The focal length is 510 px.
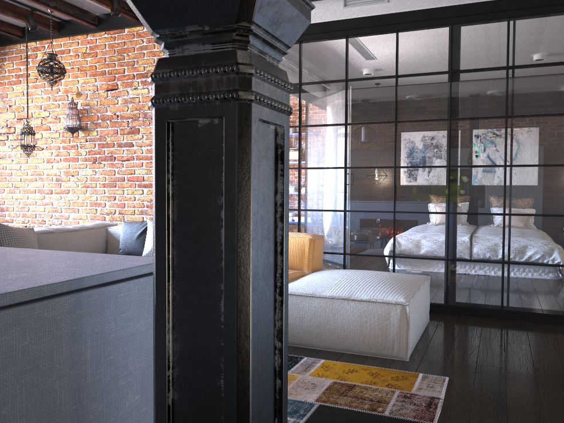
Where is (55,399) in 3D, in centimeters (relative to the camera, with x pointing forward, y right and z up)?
(78, -34, -29)

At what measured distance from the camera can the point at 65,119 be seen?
17.1 feet

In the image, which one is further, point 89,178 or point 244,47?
point 89,178

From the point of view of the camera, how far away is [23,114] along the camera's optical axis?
18.5ft

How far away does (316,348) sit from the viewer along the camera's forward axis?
320 centimetres

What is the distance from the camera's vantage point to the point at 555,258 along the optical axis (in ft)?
12.5

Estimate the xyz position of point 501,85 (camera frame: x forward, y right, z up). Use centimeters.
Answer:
(393, 169, 97)

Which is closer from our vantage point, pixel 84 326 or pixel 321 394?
pixel 84 326

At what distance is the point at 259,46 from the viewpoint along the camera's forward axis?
0.68 m

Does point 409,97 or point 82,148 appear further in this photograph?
point 82,148

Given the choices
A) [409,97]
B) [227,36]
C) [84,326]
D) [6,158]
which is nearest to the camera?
[227,36]

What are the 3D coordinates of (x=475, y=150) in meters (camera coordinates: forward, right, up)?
(4.01, 1.52, 0.48)

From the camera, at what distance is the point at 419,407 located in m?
2.31

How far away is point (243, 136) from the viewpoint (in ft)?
2.10

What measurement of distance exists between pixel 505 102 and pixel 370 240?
1.52m

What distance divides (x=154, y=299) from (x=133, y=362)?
308mm

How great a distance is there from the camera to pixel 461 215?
13.4 feet

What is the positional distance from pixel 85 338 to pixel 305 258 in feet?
10.5

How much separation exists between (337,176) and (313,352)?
1800 mm

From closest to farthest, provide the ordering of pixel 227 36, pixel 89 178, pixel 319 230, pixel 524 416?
pixel 227 36 → pixel 524 416 → pixel 319 230 → pixel 89 178

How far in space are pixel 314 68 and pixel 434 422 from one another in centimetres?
320

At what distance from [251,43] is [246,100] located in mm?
80

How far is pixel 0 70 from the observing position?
5.74 metres
